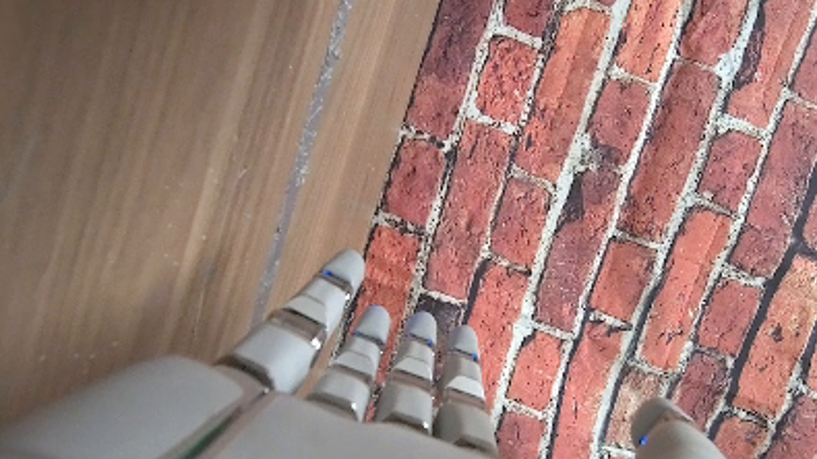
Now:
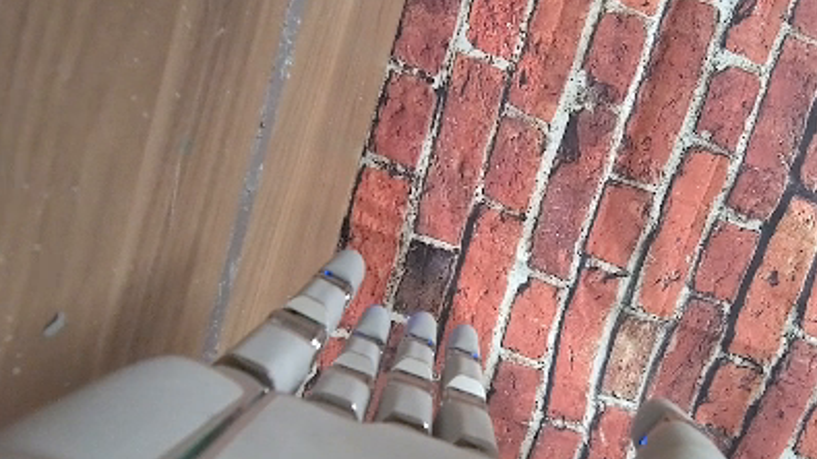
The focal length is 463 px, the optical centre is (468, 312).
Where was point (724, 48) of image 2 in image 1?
[726, 113]
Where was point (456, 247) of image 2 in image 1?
[462, 301]
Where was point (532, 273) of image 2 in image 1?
[537, 326]
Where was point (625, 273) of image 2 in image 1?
[629, 327]
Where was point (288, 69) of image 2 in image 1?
[303, 174]
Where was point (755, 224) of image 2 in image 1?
[759, 281]
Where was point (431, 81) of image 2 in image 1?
[441, 145]
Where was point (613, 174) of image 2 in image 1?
[617, 232]
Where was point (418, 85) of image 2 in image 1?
[429, 149]
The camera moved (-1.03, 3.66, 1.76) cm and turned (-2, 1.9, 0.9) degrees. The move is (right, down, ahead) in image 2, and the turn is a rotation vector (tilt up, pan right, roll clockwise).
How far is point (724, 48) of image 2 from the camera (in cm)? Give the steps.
Match in image 1: (726, 113)
Lens distortion: small, but non-square pixels can throw off triangulation
Depth ≈ 51.1 cm
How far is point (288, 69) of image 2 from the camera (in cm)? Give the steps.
Match in image 1: (303, 174)
Lens distortion: small, but non-square pixels can throw off triangulation
Depth ≈ 24.1 cm
